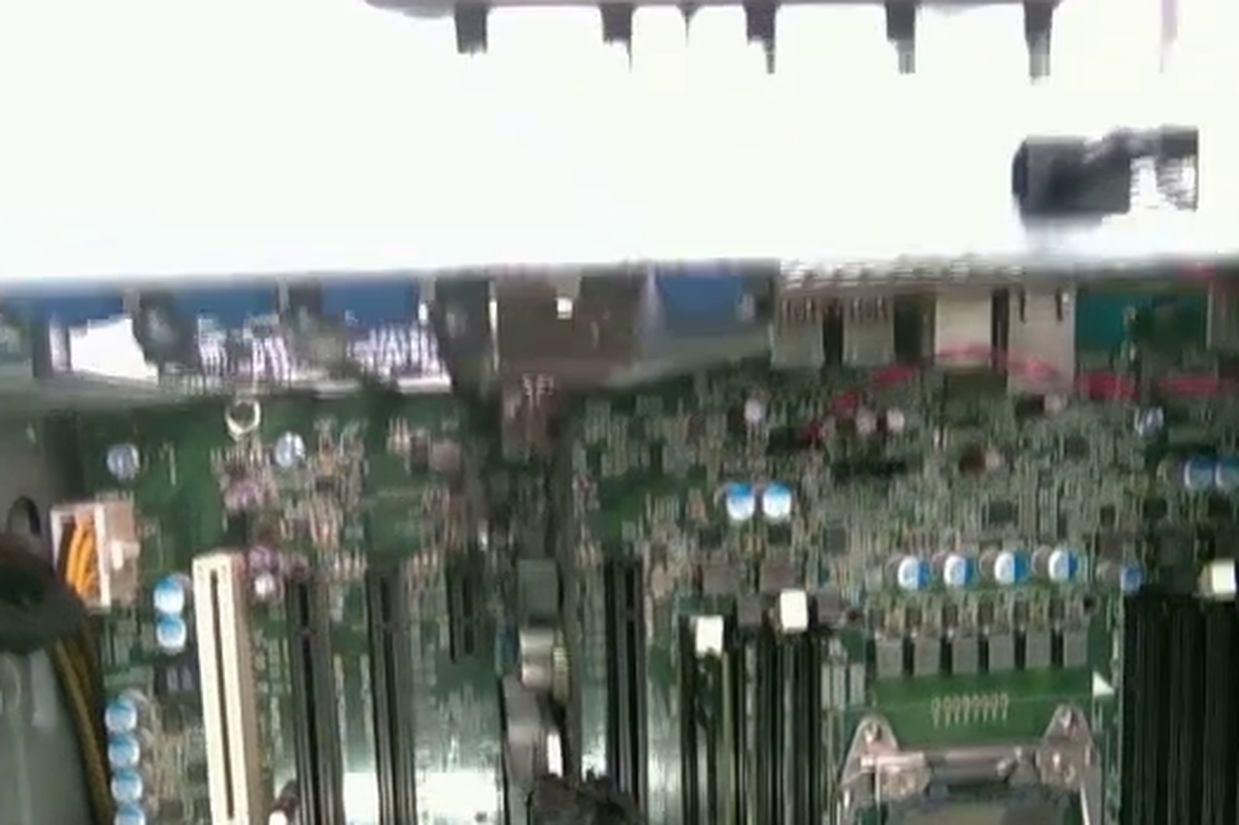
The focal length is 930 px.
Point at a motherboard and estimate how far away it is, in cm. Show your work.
Position in the image: (814, 580)
Endpoints: (105, 634), (1124, 634)
Size in pixels = 1124 - 105 = 1019 px
True size ~ 27.4 cm
Distance from the camera = focal length * true size / size in pixels = 930 * 27.4 / 1019 = 25.0 cm
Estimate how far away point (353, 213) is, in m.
0.087
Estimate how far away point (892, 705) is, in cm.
25.2
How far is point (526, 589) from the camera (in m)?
0.242
